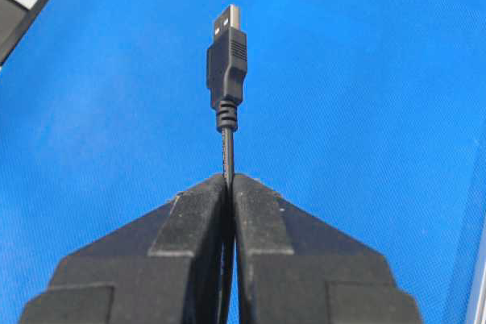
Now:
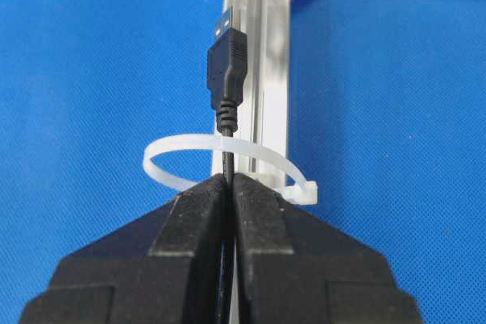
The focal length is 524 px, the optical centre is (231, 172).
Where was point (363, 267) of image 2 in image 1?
on the gripper
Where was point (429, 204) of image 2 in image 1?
out of view
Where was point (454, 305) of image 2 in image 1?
out of view
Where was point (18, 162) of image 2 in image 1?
hidden
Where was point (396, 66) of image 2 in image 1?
out of view
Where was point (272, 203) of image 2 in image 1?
on the gripper
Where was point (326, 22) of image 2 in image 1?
out of view
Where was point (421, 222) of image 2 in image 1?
out of view
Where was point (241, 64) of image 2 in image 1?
moved
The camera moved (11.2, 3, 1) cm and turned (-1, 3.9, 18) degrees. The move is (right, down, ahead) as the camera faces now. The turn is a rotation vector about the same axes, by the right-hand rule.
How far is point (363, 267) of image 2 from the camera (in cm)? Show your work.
Same point in image 1: it moves with the camera, so can't triangulate
Depth ≈ 7.9 cm
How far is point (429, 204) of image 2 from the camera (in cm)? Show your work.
Same point in image 1: out of view, so can't triangulate
Depth ≈ 22.4 cm
